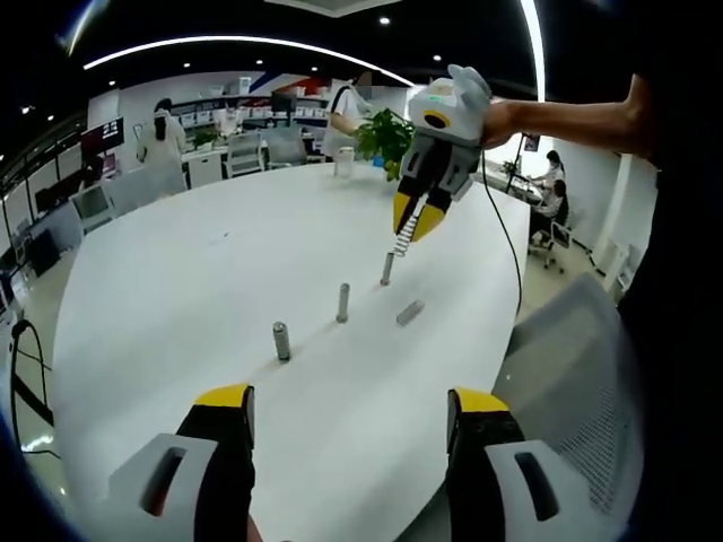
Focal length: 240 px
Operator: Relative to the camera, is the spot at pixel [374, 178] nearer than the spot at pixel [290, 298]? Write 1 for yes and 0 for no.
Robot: 0
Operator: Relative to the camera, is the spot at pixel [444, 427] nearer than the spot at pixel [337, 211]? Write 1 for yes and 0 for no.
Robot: 1
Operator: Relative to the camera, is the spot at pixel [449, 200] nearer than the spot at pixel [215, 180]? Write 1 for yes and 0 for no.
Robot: 1
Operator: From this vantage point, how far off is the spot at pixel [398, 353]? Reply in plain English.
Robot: Estimated at 288 mm.
